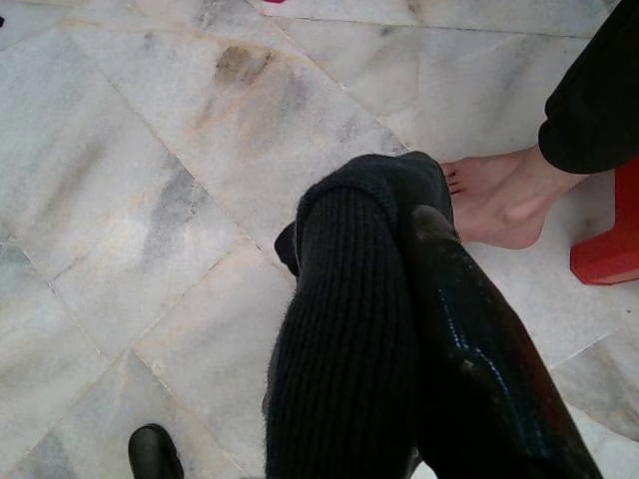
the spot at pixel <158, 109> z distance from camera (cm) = 76.6
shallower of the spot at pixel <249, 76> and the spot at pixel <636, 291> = spot at pixel <636, 291>
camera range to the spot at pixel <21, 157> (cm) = 76.2
